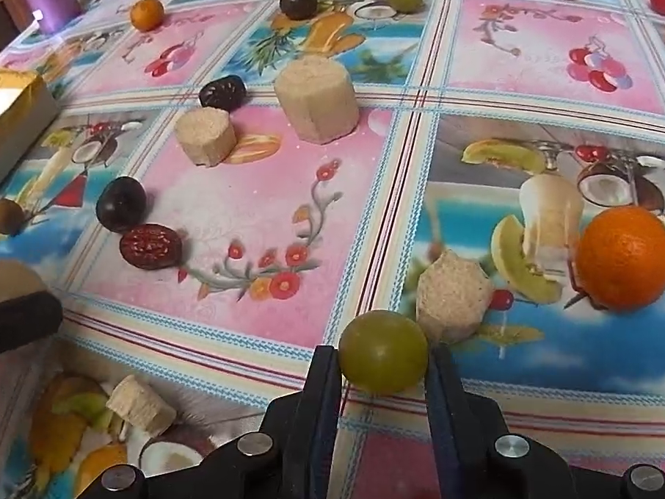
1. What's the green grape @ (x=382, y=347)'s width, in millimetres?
23 mm
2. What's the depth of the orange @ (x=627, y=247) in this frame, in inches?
4.8 in
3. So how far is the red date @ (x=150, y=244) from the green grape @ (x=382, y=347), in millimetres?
113 mm
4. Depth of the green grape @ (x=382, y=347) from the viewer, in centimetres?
11.1 cm
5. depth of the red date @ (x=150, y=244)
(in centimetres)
16.8 cm
